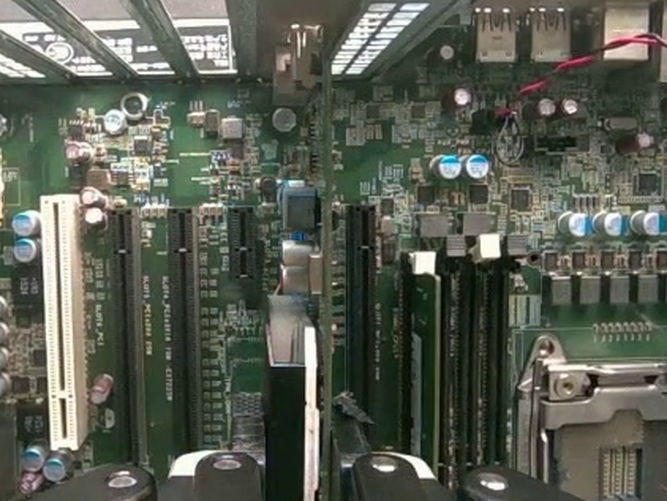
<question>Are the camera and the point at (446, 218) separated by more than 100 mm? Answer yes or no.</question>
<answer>Yes</answer>
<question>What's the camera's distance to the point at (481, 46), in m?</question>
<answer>0.204 m</answer>
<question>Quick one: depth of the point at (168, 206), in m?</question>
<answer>0.212 m</answer>
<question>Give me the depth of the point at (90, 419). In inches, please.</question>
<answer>8.4 in</answer>
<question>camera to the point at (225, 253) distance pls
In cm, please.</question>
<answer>21.6 cm</answer>
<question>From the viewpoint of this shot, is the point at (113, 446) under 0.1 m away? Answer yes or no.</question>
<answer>No</answer>
